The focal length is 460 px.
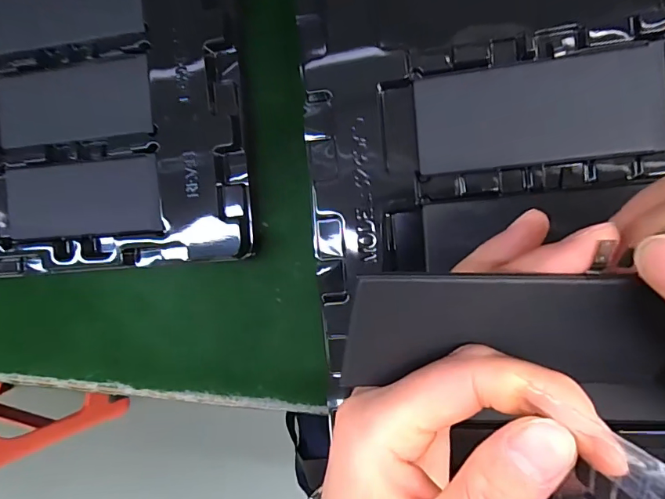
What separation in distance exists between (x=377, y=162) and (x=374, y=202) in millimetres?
20

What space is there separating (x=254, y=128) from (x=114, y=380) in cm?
20.2

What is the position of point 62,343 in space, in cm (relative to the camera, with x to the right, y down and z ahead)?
(-19.3, 6.7, 32.0)

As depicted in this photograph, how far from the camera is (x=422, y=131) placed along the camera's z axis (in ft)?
0.751

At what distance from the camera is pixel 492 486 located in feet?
0.410

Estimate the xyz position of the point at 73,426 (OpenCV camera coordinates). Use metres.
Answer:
(-0.544, 0.371, 0.938)

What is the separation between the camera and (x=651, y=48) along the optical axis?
0.683 ft

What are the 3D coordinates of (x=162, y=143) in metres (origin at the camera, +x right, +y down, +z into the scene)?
(-0.105, -0.066, 0.279)

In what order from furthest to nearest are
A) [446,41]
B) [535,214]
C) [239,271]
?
[239,271] → [446,41] → [535,214]

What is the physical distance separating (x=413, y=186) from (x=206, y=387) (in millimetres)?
196

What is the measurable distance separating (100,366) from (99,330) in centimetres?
2.6

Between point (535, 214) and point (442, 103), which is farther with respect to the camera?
point (442, 103)

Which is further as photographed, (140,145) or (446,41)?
(140,145)

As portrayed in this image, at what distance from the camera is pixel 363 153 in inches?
9.01

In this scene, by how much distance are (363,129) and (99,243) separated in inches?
7.60

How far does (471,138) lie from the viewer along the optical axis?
0.227 m

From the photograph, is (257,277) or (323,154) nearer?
(323,154)

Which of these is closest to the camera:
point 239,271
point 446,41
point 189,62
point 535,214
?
point 535,214

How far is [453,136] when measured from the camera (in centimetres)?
22.8

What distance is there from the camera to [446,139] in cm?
22.9

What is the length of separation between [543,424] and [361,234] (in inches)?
4.99

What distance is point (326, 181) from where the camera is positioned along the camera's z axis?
0.234m

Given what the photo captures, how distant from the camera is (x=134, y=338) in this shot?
0.314m
